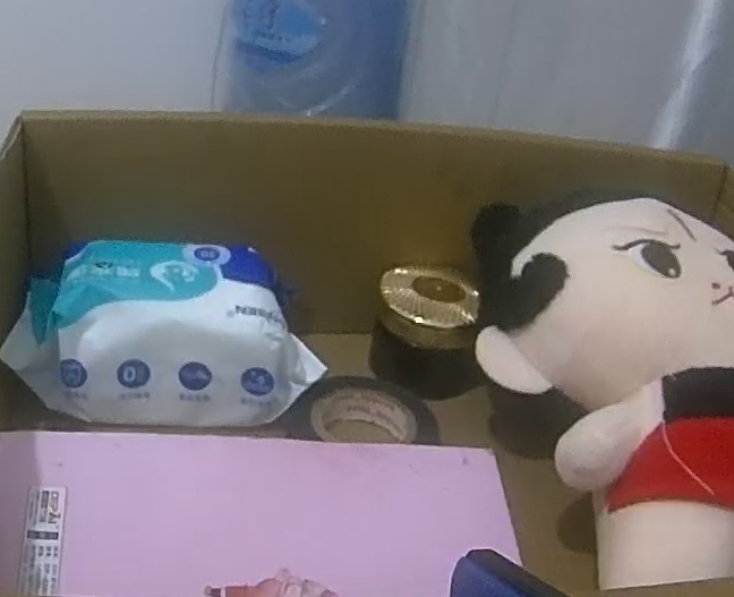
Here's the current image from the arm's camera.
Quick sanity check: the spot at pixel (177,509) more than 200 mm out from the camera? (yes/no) Yes.
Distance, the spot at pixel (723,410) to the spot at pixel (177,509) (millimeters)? 198 mm.
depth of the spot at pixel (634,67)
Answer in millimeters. 539 mm.
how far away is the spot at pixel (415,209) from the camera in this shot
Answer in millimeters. 405 mm.
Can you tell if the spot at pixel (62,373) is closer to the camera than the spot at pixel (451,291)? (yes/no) Yes.
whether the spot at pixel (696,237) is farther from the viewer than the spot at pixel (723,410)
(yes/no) Yes.
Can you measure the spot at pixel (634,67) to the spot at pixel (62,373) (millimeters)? 417 mm.
